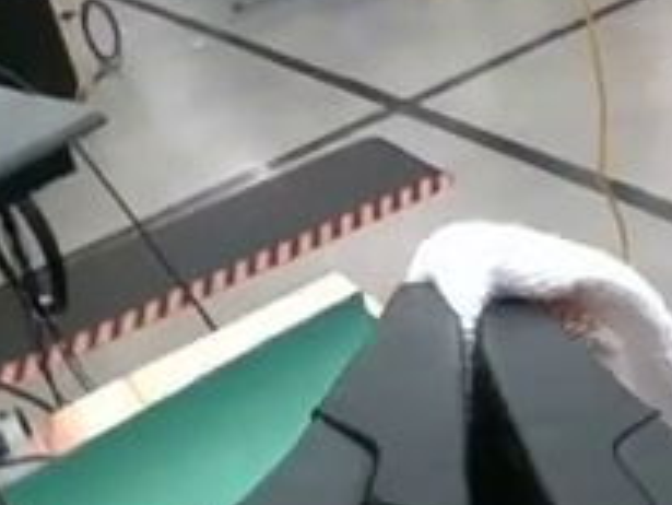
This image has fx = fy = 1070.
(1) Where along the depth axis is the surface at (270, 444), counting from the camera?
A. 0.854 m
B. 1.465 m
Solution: A.
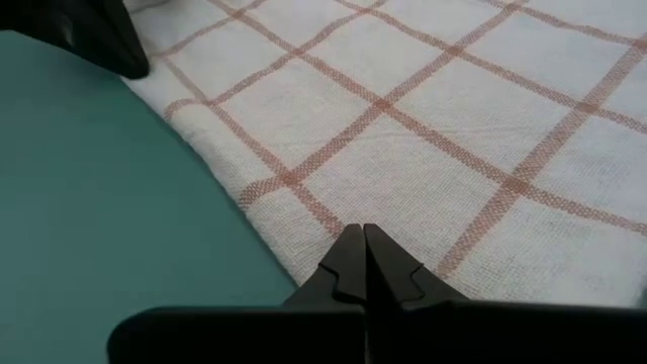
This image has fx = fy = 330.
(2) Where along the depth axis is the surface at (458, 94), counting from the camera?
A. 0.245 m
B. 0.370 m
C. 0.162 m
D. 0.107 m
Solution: C.
